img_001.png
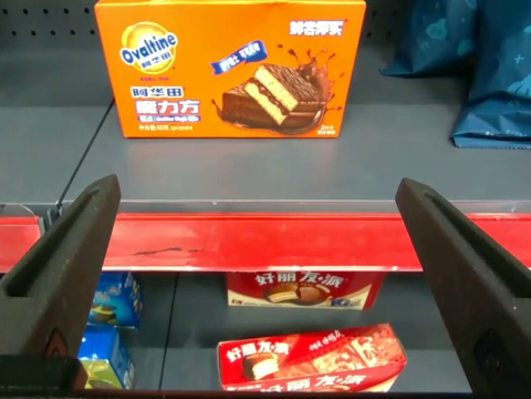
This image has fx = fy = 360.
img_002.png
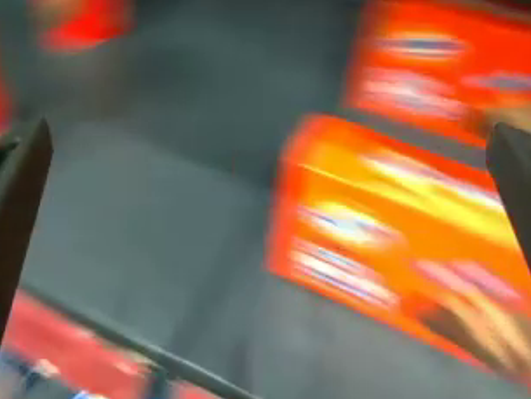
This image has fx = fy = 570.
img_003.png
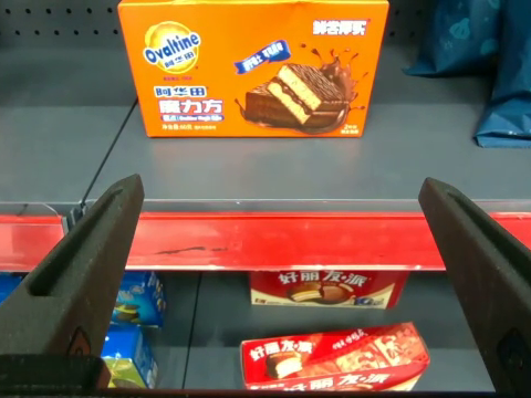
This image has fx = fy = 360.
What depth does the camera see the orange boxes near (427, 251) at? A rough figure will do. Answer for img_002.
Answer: 0.29 m
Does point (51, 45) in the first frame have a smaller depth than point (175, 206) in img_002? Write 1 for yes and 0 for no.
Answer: 0
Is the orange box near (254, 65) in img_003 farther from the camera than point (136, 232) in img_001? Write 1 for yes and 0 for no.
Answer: 1
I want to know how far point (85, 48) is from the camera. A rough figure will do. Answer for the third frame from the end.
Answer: 0.44 m
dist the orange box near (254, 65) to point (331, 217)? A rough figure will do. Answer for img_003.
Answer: 0.13 m
